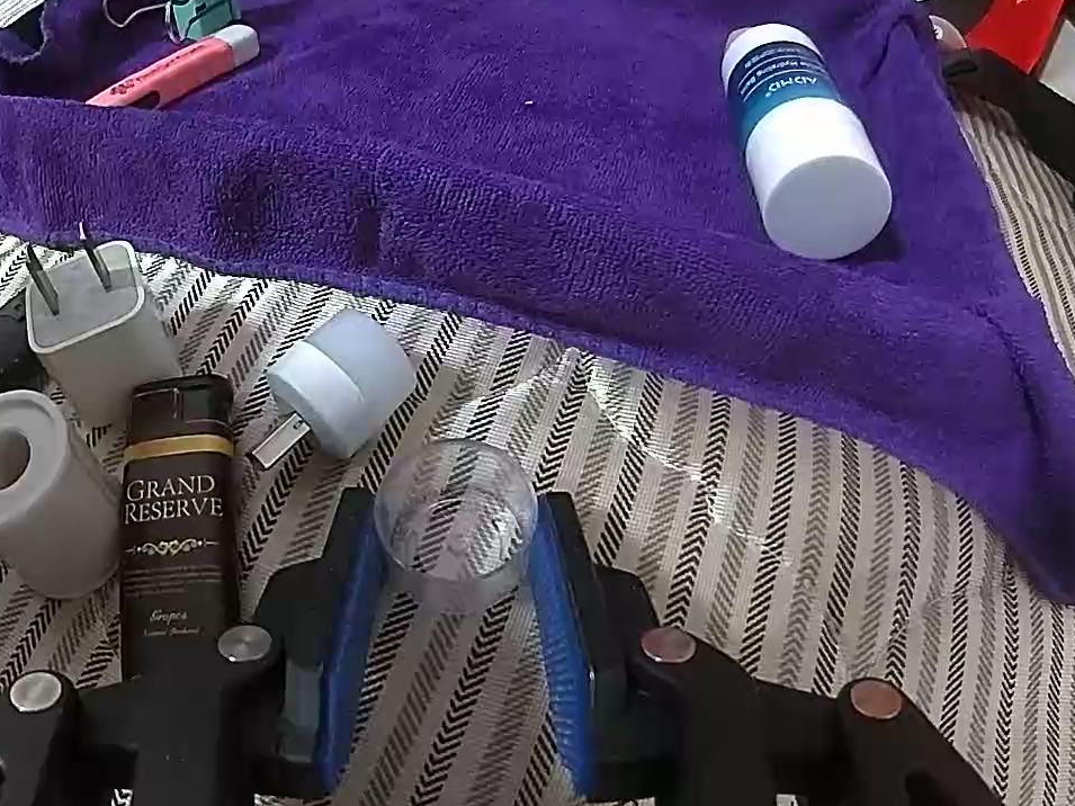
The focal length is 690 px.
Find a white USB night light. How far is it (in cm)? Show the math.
Pixel: (340, 393)
Edge pixels: (283, 355), (363, 445)
Size in the image = sqrt((363 - 283)^2 + (445 - 355)^2) = 120 px
Physical size: about 2.2 cm
Depth = focal length * physical size / size in the image = 690 * 2.2 / 120 = 12.7 cm
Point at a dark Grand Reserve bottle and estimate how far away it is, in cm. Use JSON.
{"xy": [173, 509], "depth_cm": 11.7}
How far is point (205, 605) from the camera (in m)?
0.106
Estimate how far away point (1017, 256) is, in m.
0.182
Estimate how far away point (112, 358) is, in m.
0.128
